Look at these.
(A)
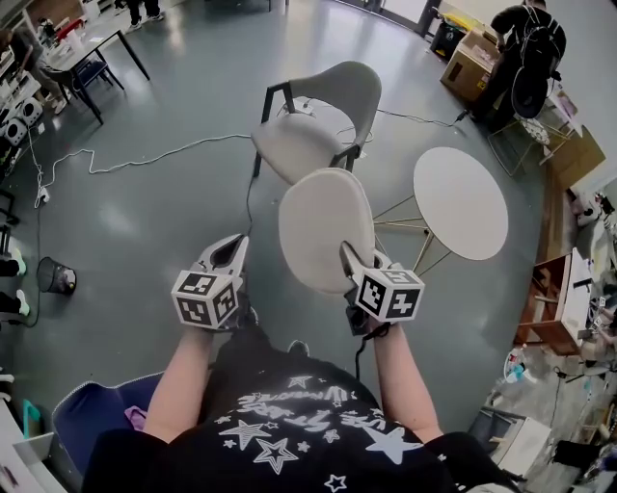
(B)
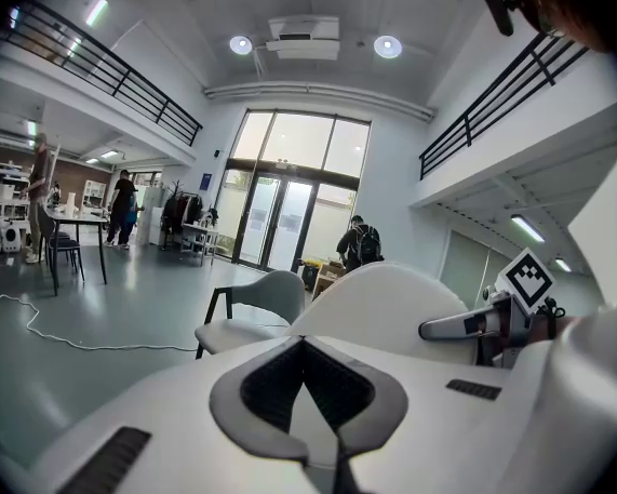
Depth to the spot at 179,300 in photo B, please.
around 1.50m
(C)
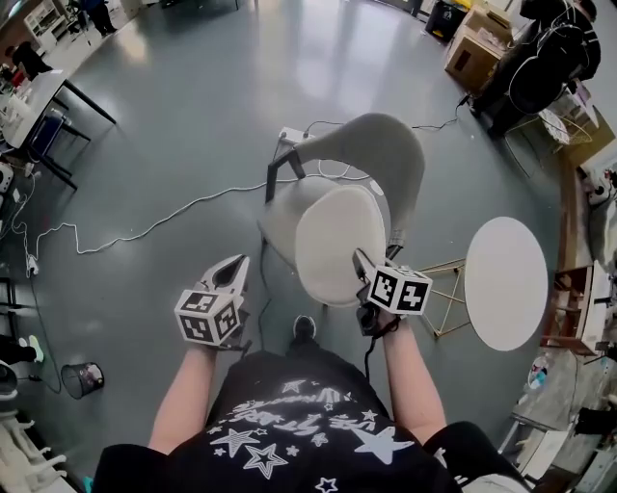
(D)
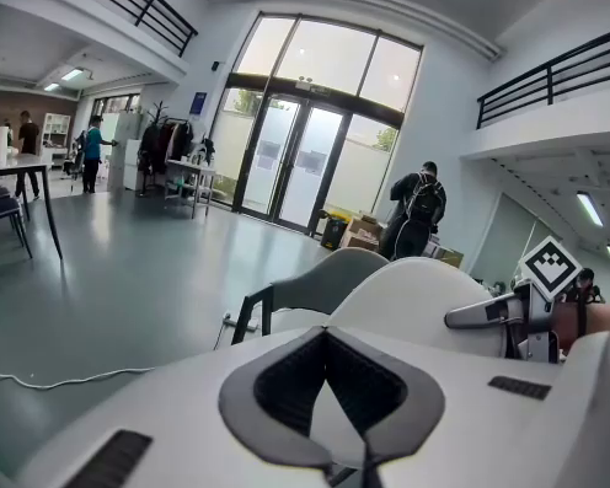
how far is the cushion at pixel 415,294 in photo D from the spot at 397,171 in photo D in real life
around 3.12m
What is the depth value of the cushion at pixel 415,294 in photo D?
around 0.25m
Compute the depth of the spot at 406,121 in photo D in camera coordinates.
around 2.51m
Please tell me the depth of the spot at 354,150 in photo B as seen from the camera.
around 3.70m
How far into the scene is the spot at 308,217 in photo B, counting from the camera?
around 3.78m
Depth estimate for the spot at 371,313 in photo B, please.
around 0.23m
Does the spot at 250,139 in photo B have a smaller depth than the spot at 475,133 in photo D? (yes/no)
no
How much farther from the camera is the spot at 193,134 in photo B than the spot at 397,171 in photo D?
0.94m
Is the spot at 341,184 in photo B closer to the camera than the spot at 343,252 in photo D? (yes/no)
no
